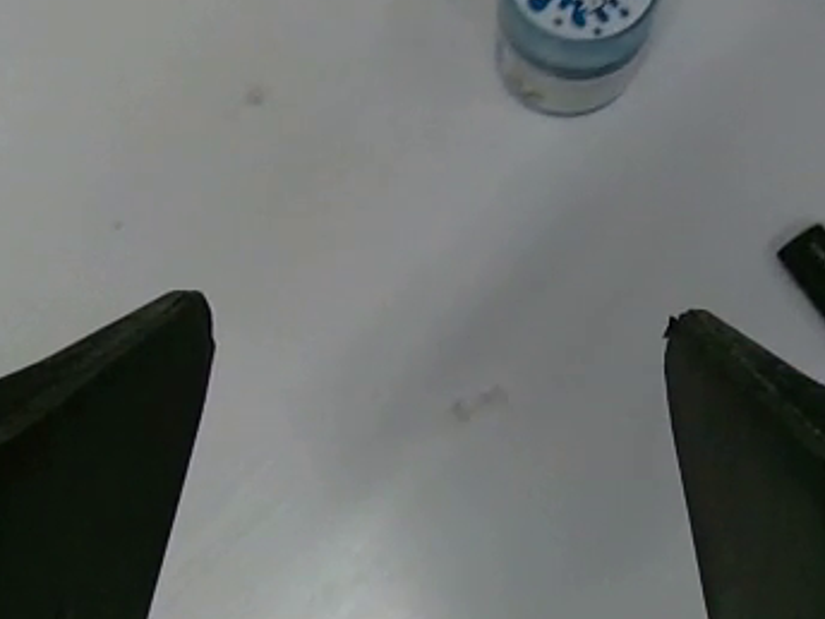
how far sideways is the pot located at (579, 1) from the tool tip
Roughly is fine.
Approximately 0.05 m to the right.
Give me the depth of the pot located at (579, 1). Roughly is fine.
I'd estimate 0.36 m.
